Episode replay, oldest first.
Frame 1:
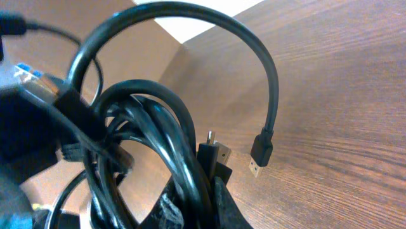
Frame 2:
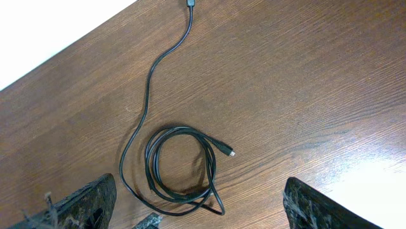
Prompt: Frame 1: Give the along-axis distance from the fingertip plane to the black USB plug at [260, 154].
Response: Around 5.7 cm forward.

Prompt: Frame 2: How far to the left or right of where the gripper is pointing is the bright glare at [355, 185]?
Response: Close to 25.0 cm to the right.

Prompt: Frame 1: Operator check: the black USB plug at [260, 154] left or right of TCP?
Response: The black USB plug at [260, 154]? right.

